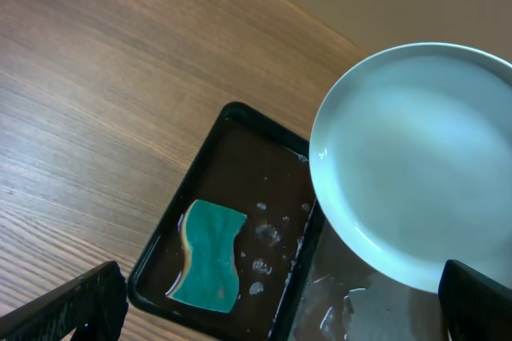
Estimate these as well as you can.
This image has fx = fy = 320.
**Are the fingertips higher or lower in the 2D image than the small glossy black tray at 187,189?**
lower

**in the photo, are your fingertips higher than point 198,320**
yes

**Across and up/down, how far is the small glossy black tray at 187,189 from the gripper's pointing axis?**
11.9 centimeters to the left, 12.6 centimeters down

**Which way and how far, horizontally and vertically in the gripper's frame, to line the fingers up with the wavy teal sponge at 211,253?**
8.3 centimeters to the left, 17.6 centimeters down

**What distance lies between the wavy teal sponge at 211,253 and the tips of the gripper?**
28.6 centimeters

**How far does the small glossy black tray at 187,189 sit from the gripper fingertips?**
31.9 centimeters

